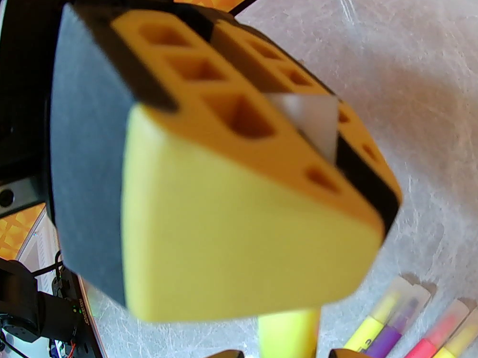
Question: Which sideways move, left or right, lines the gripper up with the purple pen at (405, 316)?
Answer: Right

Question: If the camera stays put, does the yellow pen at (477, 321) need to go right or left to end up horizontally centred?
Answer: Left

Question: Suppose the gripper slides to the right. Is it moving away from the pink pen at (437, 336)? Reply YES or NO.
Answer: NO

